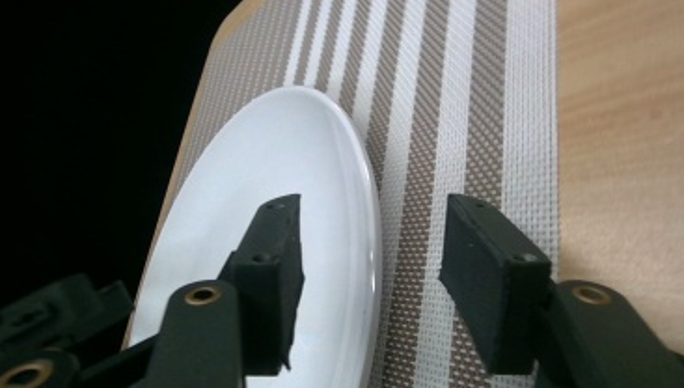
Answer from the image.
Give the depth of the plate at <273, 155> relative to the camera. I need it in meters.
Around 0.204 meters.

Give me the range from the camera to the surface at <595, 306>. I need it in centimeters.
Around 6.3 centimeters.

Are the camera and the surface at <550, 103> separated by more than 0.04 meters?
Yes.

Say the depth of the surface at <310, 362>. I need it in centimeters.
Around 14.4 centimeters.

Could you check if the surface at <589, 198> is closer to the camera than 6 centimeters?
No.

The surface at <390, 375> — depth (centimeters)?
Around 11.6 centimeters.

